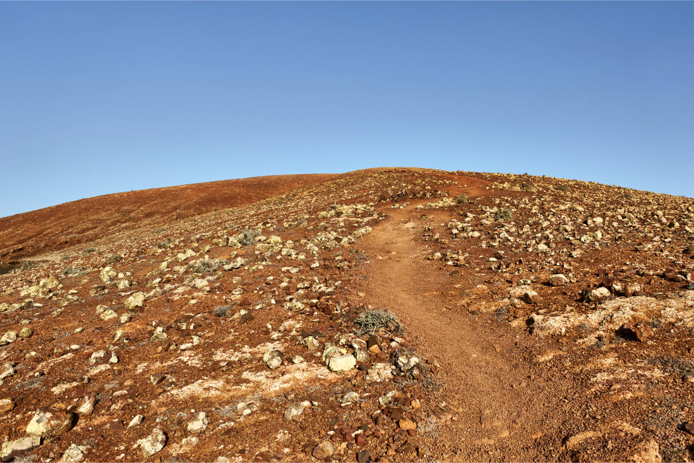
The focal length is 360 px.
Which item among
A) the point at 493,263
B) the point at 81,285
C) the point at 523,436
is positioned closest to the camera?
the point at 523,436

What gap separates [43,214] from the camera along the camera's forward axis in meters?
44.3

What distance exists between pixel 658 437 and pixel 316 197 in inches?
905

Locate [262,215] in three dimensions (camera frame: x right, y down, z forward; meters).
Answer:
(-5.32, -1.02, 22.34)

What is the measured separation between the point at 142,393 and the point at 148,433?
3.15ft

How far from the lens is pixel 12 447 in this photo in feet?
13.5

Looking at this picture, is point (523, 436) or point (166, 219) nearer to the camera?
point (523, 436)

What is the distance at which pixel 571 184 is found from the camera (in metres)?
22.3

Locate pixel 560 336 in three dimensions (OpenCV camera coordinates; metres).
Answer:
(3.57, 1.76, 5.97)

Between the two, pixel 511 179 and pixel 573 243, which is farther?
pixel 511 179

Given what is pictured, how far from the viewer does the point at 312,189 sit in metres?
31.3

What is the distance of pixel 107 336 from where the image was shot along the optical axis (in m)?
7.00

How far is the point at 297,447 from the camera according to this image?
4.14m

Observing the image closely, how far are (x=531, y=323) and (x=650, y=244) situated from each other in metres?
5.20

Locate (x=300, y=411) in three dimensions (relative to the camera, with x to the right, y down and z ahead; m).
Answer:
(-0.61, 2.36, 4.68)

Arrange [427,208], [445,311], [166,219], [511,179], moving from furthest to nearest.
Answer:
[166,219] > [511,179] > [427,208] > [445,311]

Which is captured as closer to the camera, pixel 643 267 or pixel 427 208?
pixel 643 267

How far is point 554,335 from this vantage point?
19.8 feet

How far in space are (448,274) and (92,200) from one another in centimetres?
5517

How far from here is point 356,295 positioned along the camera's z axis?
27.1 ft

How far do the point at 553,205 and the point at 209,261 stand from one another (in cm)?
1420

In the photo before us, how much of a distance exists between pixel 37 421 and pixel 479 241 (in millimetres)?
11229

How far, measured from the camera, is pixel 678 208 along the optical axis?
1435cm
